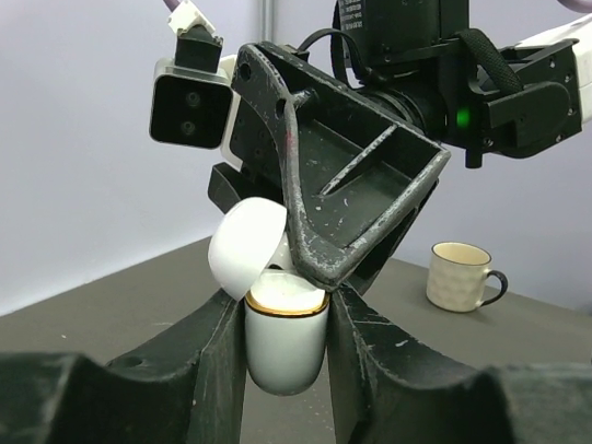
**Is the point at (536, 351) more in the foreground than the point at (152, 285)? Answer in JSON.**
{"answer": true}

**Let me check the distance from the point at (79, 24) to the point at (150, 201). I need it in millimeters. Roughly is fine. Answer in JSON.**
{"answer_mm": 325}

**In terms of distance from the camera, by what margin does the point at (448, 126) exceed the point at (232, 406)? I need it in millimeters. Roughly is fine. Answer in JSON.**
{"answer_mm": 166}

**Of the point at (79, 24) and the point at (150, 201), which one is farther from the camera? Answer in JSON.**
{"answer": "point at (150, 201)"}

